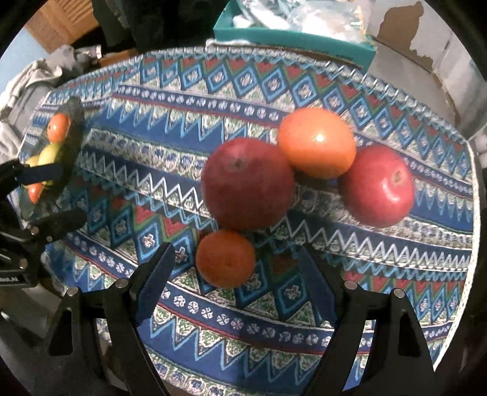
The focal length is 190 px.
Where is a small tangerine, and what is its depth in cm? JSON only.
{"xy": [225, 258], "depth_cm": 12.1}
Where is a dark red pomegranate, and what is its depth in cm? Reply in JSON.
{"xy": [247, 183], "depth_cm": 11.4}
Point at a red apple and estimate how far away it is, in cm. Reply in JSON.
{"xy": [377, 186], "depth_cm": 11.0}
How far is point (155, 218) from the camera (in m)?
0.174
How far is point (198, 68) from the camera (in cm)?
20.6
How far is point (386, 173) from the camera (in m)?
0.107
